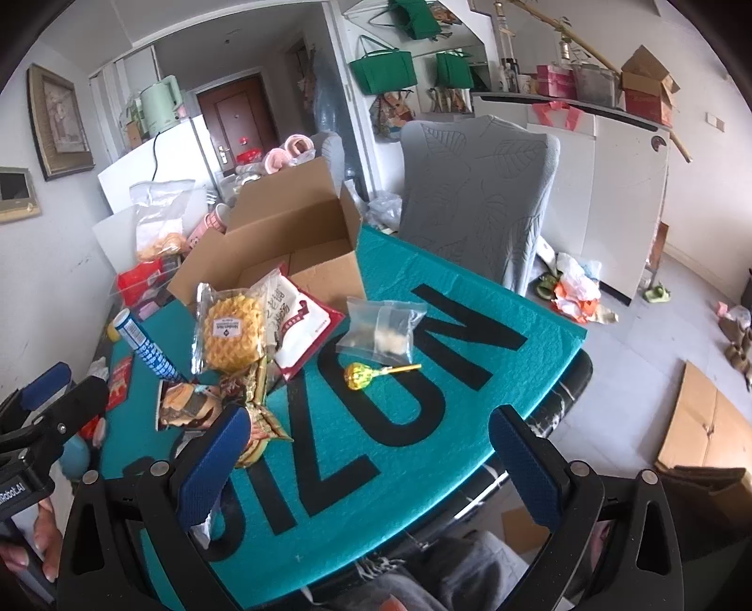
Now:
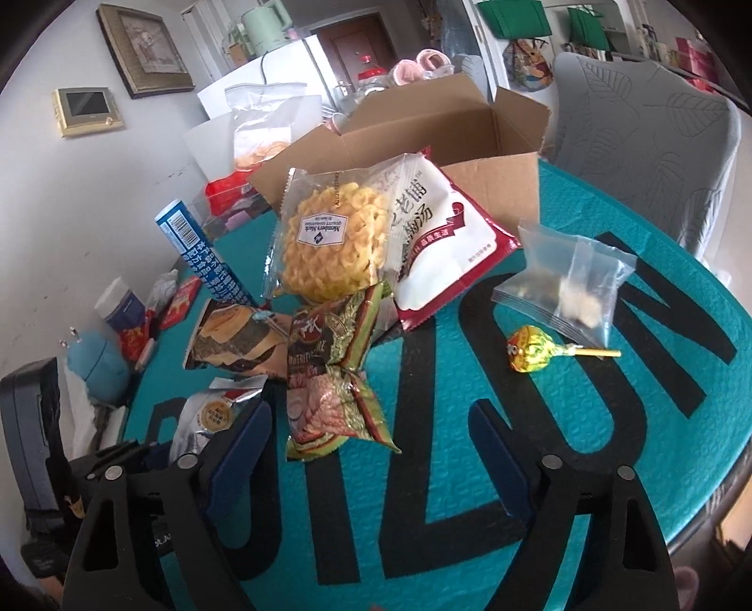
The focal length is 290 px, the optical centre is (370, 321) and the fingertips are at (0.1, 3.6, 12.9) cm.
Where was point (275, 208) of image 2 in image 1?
[189, 308]
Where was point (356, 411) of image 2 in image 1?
[265, 423]
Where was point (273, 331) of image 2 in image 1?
[209, 398]
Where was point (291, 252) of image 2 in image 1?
[210, 343]
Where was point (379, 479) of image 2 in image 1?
[290, 464]
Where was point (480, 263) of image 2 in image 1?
[322, 332]
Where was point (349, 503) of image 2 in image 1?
[277, 482]
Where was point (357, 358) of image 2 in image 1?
[260, 397]
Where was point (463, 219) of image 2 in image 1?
[307, 309]
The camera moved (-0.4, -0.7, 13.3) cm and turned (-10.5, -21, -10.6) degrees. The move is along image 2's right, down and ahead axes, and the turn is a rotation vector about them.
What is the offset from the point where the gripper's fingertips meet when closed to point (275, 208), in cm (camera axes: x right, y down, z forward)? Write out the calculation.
Match in image 1: (189, 308)
Lens distortion: too large to triangulate
Depth by eye ~ 25.1 cm
Right of the camera ~ -9.1 cm
Down from the camera ~ -10.7 cm
From the fingertips = (right, down, depth) - fingertips = (-9.1, -10.7, 25.1) - (0.1, 3.6, 12.9) = (-9.2, -14.3, 12.2) cm
Would the fingertips close on that exact spot? no
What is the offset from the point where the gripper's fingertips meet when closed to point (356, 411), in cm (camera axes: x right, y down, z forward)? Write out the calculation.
Match in image 1: (265, 423)
Lens distortion: too large to triangulate
Depth by eye ~ 12.7 cm
Right of the camera ~ -0.7 cm
Down from the camera ~ 4.1 cm
From the fingertips = (right, down, depth) - fingertips = (-0.7, 4.1, 12.7) - (0.1, 3.6, 12.9) = (-0.8, 0.5, -0.2) cm
Would the fingertips close on that exact spot? yes
